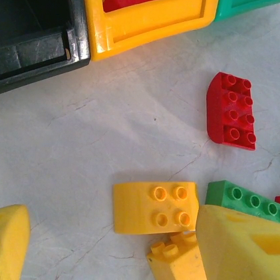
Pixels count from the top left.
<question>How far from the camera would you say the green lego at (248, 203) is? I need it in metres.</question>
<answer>0.184 m.</answer>
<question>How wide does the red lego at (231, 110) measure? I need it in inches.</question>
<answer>1.5 in.</answer>
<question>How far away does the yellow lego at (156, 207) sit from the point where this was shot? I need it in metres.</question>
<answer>0.164 m.</answer>
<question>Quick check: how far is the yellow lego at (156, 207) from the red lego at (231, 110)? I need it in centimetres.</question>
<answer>10.3 cm.</answer>
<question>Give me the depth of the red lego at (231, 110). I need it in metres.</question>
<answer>0.209 m.</answer>
